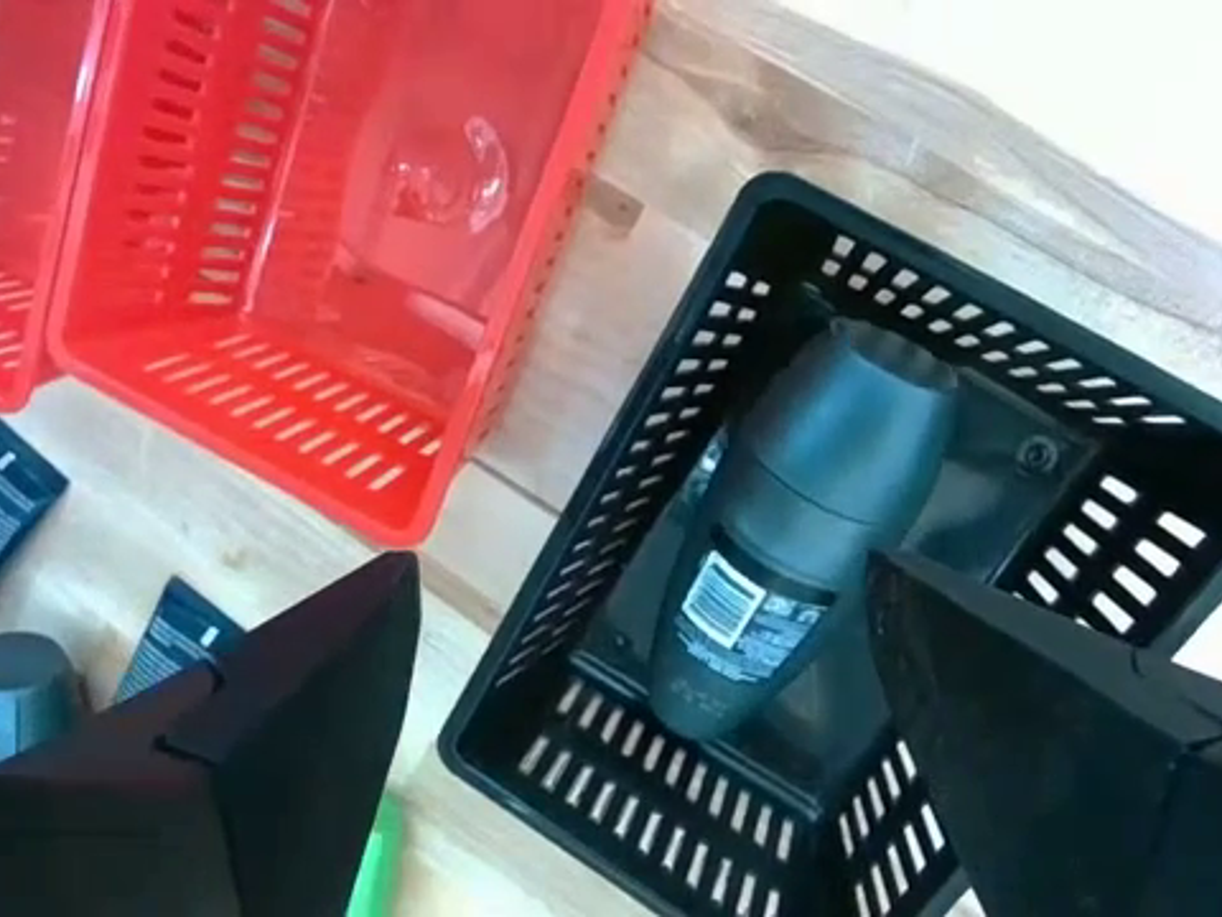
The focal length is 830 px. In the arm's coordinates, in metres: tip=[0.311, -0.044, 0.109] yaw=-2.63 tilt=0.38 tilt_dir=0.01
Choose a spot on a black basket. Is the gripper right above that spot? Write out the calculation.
Black basket: pixel (724, 836)
Where the gripper would land: (745, 480)
Offset right in the picture ≈ -0.004 m
Offset up in the picture ≈ -0.097 m
Picture right, in the arm's axes = (cos(yaw), sin(yaw)) = (cos(-2.63), sin(-2.63)) = (-0.872, -0.490)
Picture up, in the arm's axes = (-sin(yaw), cos(yaw)) = (0.490, -0.872)
Move = offset right * picture right + offset up * picture up = -0.004 * (-0.872, -0.490) + (-0.097) * (0.490, -0.872) = (-0.044, 0.087) m
Target = tip + move = (0.311, -0.044) + (-0.044, 0.087) = (0.267, 0.043) m
Length of the move = sqrt((-0.044)^2 + 0.087^2) = 0.097 m
Lined up (within 0.02 m)? 0.097 >= 0.02, so no
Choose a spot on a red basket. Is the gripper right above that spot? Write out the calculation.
Red basket: pixel (339, 154)
Where the gripper would land: (745, 480)
Offset right in the picture ≈ -0.123 m
Offset up in the picture ≈ 0.079 m
Picture right, in the arm's axes = (cos(yaw), sin(yaw)) = (cos(-2.63), sin(-2.63)) = (-0.872, -0.490)
Picture up, in the arm's axes = (-sin(yaw), cos(yaw)) = (0.490, -0.872)
Move = offset right * picture right + offset up * picture up = -0.123 * (-0.872, -0.490) + 0.079 * (0.490, -0.872) = (0.146, -0.009) m
Target = tip + move = (0.311, -0.044) + (0.146, -0.009) = (0.457, -0.053) m
Length of the move = sqrt(0.146^2 + (-0.009)^2) = 0.146 m
Lined up (within 0.02 m)? 0.146 >= 0.02, so no
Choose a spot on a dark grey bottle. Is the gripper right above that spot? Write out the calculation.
Dark grey bottle: pixel (831, 459)
Where the gripper would land: (745, 480)
Offset right in the picture ≈ 0.017 m
Offset up in the picture ≈ 0.006 m
Picture right, in the arm's axes = (cos(yaw), sin(yaw)) = (cos(-2.63), sin(-2.63)) = (-0.872, -0.490)
Picture up, in the arm's axes = (-sin(yaw), cos(yaw)) = (0.490, -0.872)
Move = offset right * picture right + offset up * picture up = 0.017 * (-0.872, -0.490) + 0.006 * (0.490, -0.872) = (-0.012, -0.014) m
Target = tip + move = (0.311, -0.044) + (-0.012, -0.014) = (0.299, -0.058) m
Length of the move = sqrt((-0.012)^2 + (-0.014)^2) = 0.018 m
Lined up (within 0.02 m)? 0.018 < 0.02, so yes
